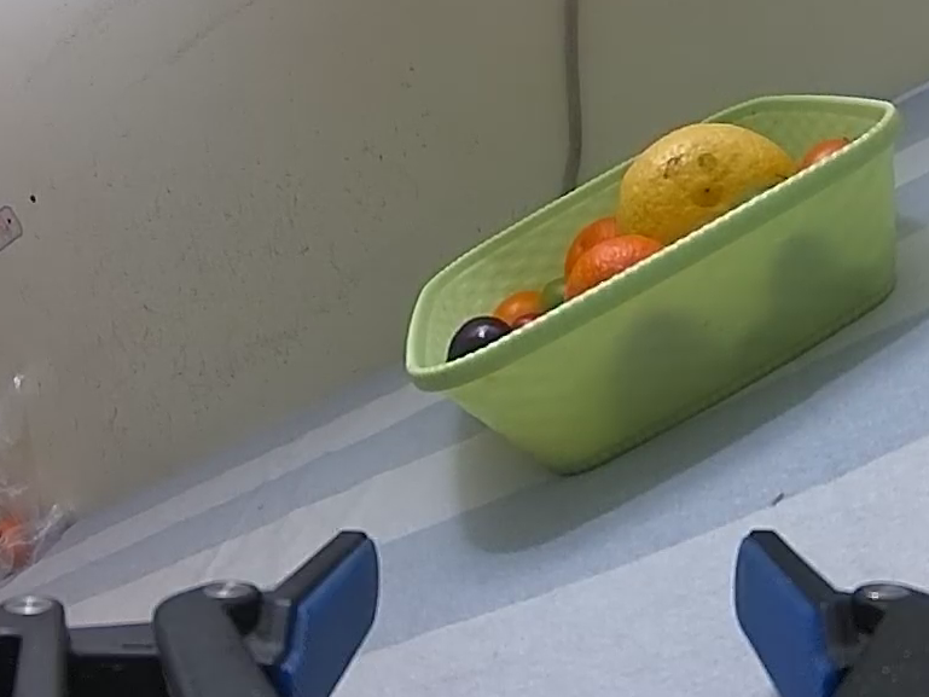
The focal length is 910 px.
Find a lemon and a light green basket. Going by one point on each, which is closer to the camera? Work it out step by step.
Lemon: at (697, 169), depth ≈ 29.4 cm
Light green basket: at (771, 278), depth ≈ 25.9 cm
Comparison: 25.9 < 29.4
Closer: light green basket
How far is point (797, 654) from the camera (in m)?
0.098
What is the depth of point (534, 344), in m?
0.251
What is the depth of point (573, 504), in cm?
27.0
